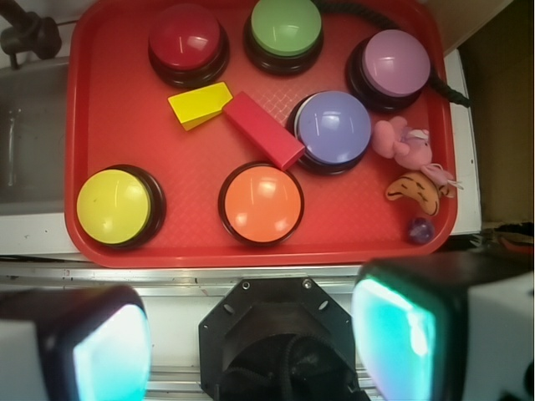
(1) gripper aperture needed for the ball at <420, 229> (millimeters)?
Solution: 25 millimeters
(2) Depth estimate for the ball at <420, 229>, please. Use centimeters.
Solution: 27.8 centimeters
